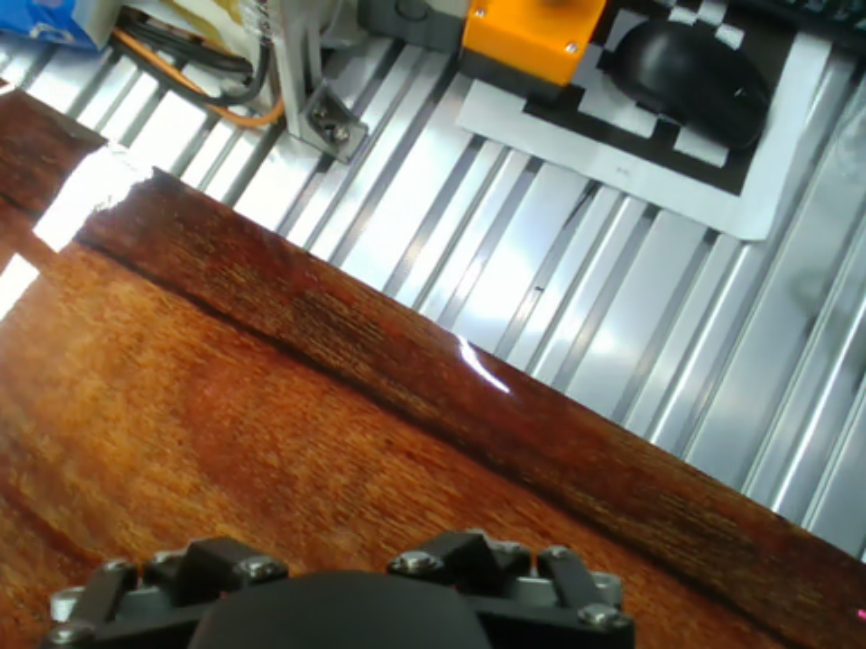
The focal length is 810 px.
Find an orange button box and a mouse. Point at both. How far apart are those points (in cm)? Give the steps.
Orange button box: at (536, 29), depth: about 48.5 cm
Mouse: at (690, 65), depth: about 51.3 cm
Gap in the image plane: about 10.3 cm
Depth gap = 51.3 - 48.5 = 2.8 cm
Total distance = sqrt(gap in the image plane^2 + depth gap^2) = sqrt(10.3^2 + 2.8^2) = 10.7 cm
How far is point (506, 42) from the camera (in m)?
0.496
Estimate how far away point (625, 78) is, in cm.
53.3
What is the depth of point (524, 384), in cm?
49.8
